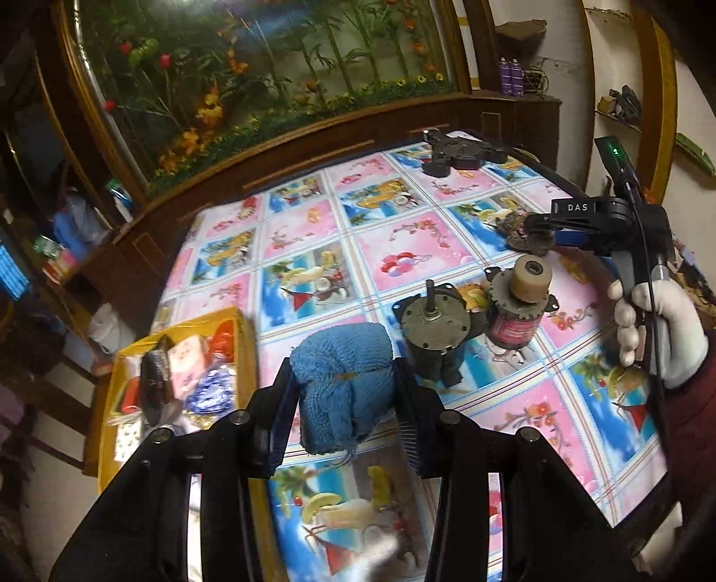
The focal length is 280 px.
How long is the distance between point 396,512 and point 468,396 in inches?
4.55

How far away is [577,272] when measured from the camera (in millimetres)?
248

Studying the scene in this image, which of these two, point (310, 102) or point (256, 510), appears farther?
point (310, 102)

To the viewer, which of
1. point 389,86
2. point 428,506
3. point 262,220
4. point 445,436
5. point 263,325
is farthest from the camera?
point 389,86

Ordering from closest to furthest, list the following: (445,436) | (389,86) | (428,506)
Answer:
1. (445,436)
2. (428,506)
3. (389,86)

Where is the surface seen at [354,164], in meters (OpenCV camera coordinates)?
(0.024, -0.302, 0.591)

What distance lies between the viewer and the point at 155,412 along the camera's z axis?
0.238 m

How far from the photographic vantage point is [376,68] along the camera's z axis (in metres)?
1.003

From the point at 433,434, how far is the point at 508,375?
192mm

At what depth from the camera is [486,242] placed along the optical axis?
1.060 ft

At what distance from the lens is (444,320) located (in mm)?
209

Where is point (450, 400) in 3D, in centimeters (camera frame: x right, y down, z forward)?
(9.2, 9.2, 21.4)

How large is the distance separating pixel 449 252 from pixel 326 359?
0.898 ft

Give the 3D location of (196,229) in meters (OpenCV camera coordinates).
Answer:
(-0.347, -0.152, 0.571)

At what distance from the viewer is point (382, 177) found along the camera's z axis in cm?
51.1

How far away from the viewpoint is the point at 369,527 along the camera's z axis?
158mm

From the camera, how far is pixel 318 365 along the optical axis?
0.106 metres

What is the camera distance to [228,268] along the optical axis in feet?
1.456

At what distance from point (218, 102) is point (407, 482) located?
1423 mm

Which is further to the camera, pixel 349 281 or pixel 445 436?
pixel 349 281

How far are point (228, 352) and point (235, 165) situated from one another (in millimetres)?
1150

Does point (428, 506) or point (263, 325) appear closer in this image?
point (428, 506)

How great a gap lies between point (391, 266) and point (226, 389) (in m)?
0.239
